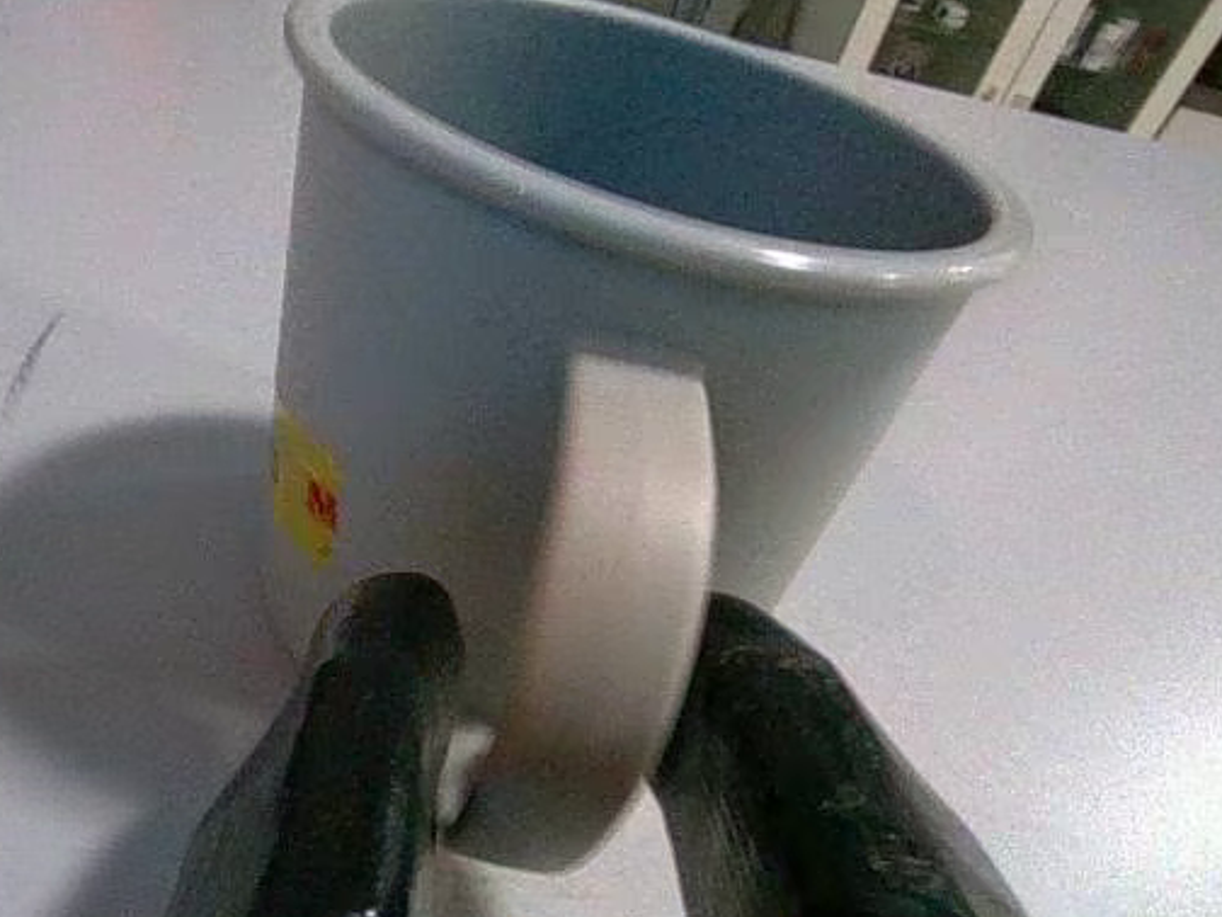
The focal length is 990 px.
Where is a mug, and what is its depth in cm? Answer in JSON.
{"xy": [626, 282], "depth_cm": 8.8}
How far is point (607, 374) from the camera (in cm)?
8.8
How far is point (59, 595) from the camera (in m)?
0.141
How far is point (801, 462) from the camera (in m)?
0.107
